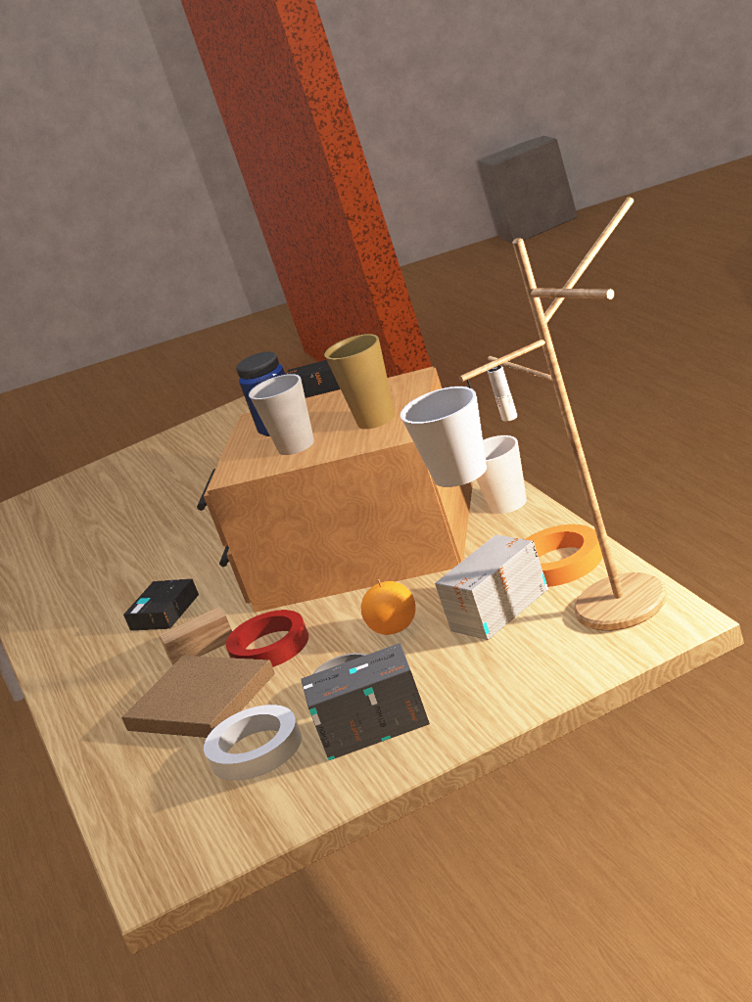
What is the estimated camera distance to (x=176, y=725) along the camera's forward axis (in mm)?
2030

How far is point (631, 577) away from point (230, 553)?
55.1 cm

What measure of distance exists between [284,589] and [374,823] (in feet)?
1.718

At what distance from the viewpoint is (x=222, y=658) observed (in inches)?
84.00

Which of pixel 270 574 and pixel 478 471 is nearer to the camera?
pixel 478 471

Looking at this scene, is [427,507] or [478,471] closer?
[478,471]

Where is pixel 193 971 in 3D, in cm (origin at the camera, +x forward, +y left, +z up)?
(260.5, 28.3, -73.0)

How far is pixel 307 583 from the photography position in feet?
7.341

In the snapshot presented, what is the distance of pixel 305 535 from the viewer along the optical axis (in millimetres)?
2204

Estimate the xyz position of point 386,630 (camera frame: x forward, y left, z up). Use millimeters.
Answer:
(2074, -13, -160)

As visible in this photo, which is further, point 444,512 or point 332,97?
point 332,97

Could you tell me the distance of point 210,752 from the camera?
193.4cm

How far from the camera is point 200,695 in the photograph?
2.066 m

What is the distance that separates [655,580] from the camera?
78.35 inches

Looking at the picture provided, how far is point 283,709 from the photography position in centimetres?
196.9

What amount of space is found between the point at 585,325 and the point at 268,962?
7.857ft

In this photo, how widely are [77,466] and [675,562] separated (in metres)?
2.080
